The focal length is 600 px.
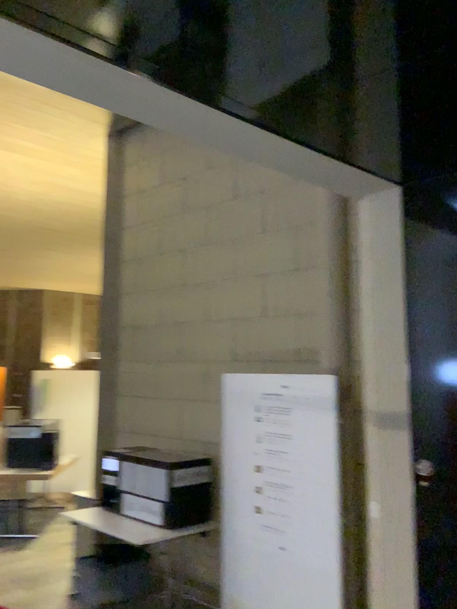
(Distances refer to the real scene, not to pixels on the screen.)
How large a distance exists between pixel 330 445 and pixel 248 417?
3.08ft

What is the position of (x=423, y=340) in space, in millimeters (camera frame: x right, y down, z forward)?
(1045, 193, 3236)

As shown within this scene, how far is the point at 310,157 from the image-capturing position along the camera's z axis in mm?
2835

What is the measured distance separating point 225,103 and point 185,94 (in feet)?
0.67

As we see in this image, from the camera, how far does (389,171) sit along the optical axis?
3.47 m

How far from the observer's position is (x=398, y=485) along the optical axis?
330 centimetres

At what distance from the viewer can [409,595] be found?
3.22 metres

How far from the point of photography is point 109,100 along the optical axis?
223cm

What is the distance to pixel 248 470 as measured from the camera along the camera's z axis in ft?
15.6

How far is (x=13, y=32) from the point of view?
184cm

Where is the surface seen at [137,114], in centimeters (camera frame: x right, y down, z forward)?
(-37, -77, 240)

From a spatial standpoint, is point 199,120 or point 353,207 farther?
point 353,207

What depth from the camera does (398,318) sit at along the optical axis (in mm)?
3369

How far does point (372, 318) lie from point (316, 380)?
80cm

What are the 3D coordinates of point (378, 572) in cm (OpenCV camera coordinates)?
(86, 154, 351)

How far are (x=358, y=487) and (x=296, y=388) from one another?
30.6 inches

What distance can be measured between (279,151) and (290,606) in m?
3.17

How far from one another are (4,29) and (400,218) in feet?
7.65

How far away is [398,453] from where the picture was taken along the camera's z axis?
331cm
